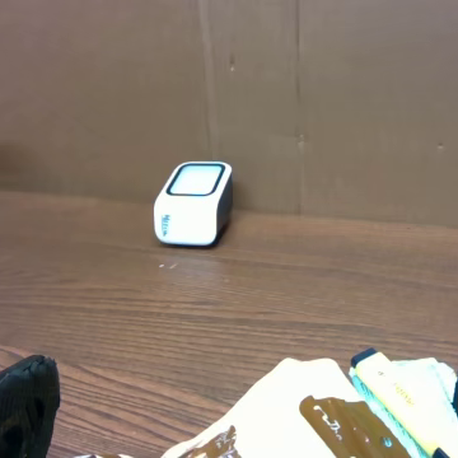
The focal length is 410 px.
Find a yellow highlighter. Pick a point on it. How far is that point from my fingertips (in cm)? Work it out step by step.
Where the fingertips would meet: at (258, 378), depth ≈ 9.5 cm
Yellow highlighter: at (400, 393), depth ≈ 27.9 cm
Ahead = object depth - fingertip depth = 27.9 - 9.5 = 18.4 cm
Right of the fingertips ≈ 9.6 cm
Down from the fingertips ≈ 7.8 cm
Distance = sqrt(ahead^2 + right^2 + down^2) = sqrt(18.4^2 + 9.6^2 + 7.8^2) = 22.2 cm
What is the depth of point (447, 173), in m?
0.556
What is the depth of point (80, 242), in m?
0.605
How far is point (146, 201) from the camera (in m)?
0.754
